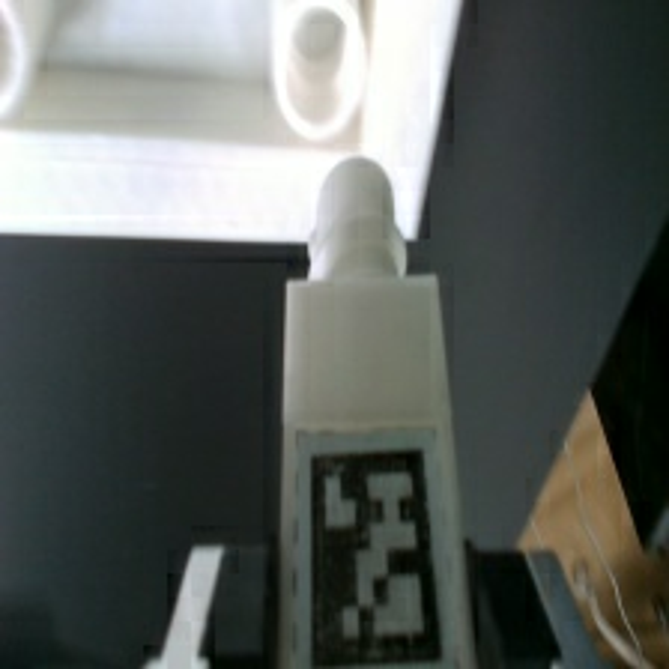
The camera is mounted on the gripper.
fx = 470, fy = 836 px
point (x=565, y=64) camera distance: 20.7 cm.
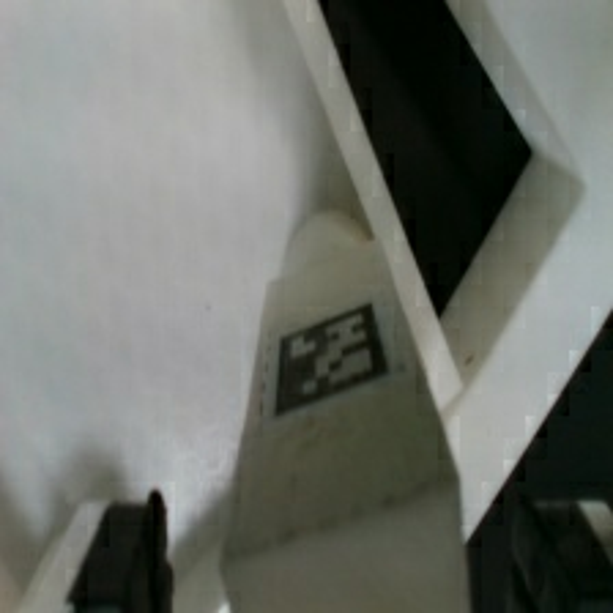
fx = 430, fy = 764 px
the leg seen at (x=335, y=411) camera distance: 6.7 cm.
